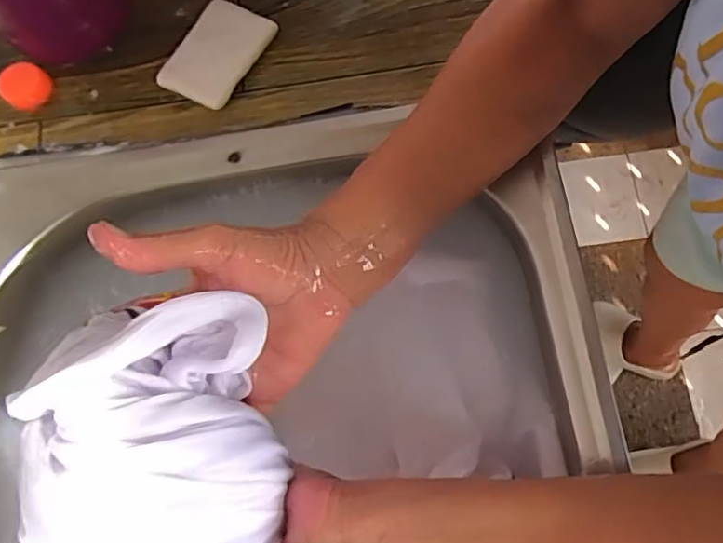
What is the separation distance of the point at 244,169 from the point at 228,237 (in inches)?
4.47

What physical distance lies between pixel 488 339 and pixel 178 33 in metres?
0.31

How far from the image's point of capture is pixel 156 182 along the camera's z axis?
410 mm

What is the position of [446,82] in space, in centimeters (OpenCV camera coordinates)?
(4.9, -10.7, 32.3)

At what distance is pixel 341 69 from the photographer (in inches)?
16.12

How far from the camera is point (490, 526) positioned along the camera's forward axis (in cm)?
26.4

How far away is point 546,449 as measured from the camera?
1.130ft

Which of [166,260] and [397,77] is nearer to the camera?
[166,260]

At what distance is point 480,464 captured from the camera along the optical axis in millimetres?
352

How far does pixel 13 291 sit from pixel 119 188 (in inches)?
3.56

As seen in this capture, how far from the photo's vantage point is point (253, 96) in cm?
41.3

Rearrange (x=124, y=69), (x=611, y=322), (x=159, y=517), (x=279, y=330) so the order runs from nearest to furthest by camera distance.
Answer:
(x=159, y=517), (x=279, y=330), (x=124, y=69), (x=611, y=322)

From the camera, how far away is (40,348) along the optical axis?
1.384 feet

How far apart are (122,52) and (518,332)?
0.34 metres

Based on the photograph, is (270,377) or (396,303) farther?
(396,303)

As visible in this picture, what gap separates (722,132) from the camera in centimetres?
21.7

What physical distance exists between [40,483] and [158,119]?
0.24 meters

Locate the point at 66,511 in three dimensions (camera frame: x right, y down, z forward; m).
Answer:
(-0.116, 0.095, 0.264)

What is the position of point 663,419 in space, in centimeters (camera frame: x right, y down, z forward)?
(57.3, 28.0, 106.8)

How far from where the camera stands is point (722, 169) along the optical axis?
236 mm

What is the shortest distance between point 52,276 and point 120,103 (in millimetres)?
124

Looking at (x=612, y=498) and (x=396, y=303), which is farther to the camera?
(x=396, y=303)

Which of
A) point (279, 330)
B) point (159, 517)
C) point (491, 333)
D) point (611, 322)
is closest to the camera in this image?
point (159, 517)
